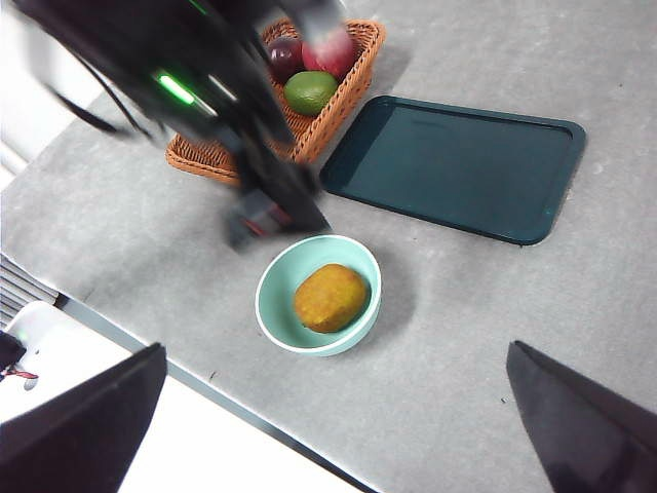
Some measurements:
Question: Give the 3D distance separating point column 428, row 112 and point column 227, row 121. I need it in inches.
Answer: 14.3

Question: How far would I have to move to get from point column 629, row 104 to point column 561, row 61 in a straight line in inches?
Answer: 4.1

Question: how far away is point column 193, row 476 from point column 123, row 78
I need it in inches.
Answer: 13.5

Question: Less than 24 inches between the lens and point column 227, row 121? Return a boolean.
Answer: True

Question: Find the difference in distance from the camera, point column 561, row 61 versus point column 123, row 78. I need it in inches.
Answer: 13.0

